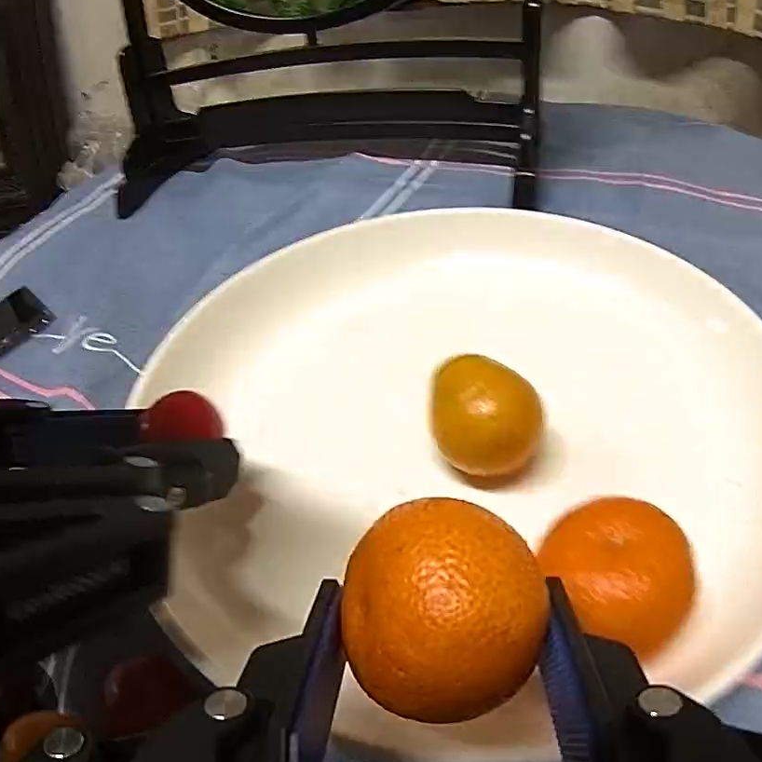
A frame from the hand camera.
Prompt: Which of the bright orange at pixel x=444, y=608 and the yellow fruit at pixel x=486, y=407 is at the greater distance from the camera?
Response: yellow fruit

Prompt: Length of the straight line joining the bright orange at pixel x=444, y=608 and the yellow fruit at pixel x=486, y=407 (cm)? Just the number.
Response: 9.8

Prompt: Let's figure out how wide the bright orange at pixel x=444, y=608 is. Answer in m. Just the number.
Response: 0.037

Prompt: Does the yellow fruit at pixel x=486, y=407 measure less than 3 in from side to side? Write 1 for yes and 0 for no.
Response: 1

